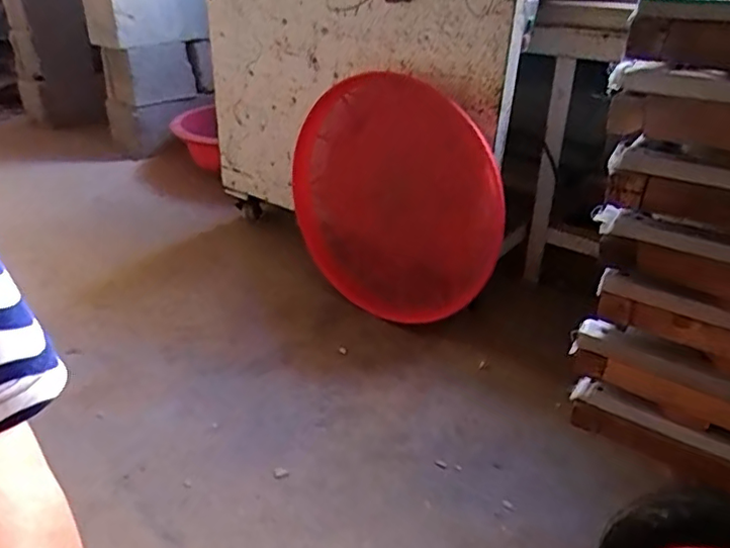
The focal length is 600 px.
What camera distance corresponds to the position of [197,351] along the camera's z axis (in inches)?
47.61

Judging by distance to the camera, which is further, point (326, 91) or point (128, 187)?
point (128, 187)

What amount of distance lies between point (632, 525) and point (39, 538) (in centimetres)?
55.0

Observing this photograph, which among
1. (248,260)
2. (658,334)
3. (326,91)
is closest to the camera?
(658,334)

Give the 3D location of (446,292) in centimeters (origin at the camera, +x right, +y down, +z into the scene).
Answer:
(16.7, 3.8, 122.3)

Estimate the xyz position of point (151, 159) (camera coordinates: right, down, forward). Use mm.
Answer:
(-739, -396, 2065)

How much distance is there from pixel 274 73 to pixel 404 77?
0.376 metres

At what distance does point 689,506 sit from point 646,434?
0.443 ft

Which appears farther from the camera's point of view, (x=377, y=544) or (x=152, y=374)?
(x=152, y=374)

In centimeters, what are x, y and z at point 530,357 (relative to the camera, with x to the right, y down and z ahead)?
(31.4, 15.9, 113.7)

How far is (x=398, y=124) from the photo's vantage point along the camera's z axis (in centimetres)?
115.1

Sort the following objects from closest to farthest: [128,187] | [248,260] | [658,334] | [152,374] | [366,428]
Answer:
1. [658,334]
2. [366,428]
3. [152,374]
4. [248,260]
5. [128,187]

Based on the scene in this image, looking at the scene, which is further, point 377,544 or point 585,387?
point 377,544

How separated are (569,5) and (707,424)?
2.940 ft

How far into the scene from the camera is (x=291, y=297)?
4.565 feet

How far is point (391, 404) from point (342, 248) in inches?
16.78

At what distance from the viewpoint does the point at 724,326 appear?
40.7 centimetres

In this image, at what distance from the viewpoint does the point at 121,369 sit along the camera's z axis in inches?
42.96

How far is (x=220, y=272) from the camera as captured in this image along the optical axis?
1.505 m

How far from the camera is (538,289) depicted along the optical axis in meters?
1.408

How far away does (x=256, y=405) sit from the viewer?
3.482 ft

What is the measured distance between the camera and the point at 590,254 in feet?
4.128

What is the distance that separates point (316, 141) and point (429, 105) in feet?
1.039
